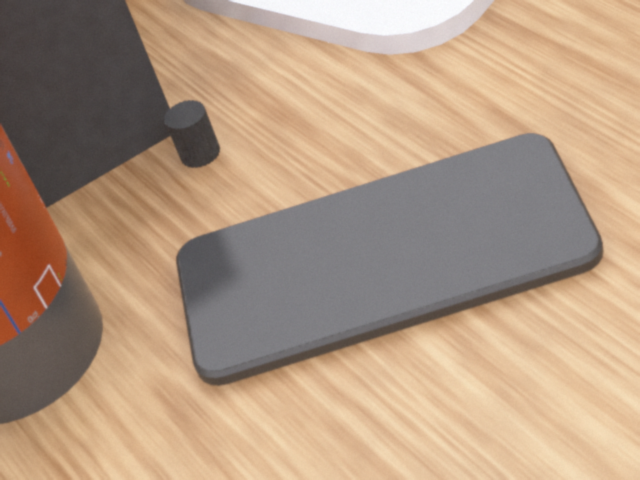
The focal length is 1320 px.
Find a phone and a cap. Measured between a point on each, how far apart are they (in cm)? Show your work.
Phone: pixel (383, 258), depth ≈ 51.1 cm
Cap: pixel (192, 133), depth ≈ 57.3 cm
Gap across the image ≈ 9.6 cm
Depth gap = 57.3 - 51.1 = 6.2 cm
Straight-line distance = √(gap across the image² + depth gap²) = √(9.6² + 6.2²) = 11.4 cm
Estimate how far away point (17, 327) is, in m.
0.48
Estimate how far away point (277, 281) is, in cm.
51.6
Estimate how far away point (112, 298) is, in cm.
54.3
